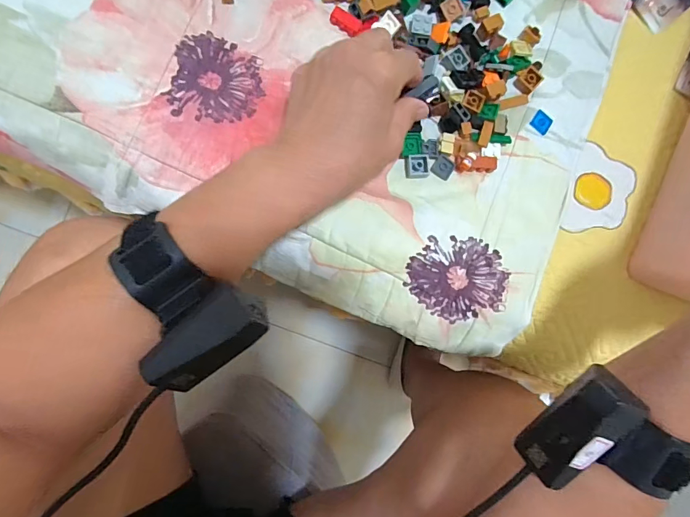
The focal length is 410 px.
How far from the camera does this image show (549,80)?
1.125ft

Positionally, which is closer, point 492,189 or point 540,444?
point 540,444

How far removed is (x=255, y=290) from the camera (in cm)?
74.9

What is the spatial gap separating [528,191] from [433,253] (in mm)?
97

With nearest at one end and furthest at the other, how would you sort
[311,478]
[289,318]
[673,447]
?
[673,447] → [311,478] → [289,318]

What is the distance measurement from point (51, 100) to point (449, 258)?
1.023 feet

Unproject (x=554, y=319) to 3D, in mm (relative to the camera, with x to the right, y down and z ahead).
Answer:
(177, 51, 341)

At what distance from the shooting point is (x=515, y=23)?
34.0 centimetres

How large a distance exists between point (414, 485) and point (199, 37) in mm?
403

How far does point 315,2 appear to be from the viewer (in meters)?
0.33

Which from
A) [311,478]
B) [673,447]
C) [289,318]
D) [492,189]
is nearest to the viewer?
[673,447]

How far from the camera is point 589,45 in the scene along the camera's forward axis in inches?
13.59

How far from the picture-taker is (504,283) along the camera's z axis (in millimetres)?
327

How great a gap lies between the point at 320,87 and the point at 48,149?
0.683 feet

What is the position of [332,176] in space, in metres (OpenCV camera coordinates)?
(-0.007, -0.049, 0.248)

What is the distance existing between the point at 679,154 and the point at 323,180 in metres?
0.32

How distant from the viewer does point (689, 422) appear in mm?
213

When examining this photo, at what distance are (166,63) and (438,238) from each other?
0.24 m

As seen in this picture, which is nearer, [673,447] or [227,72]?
[673,447]

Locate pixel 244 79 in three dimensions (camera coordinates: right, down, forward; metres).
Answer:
(-0.076, -0.137, 0.317)

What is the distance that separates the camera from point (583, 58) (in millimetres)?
343

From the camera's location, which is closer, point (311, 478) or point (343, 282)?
point (343, 282)

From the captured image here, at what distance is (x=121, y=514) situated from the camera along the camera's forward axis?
0.34 meters
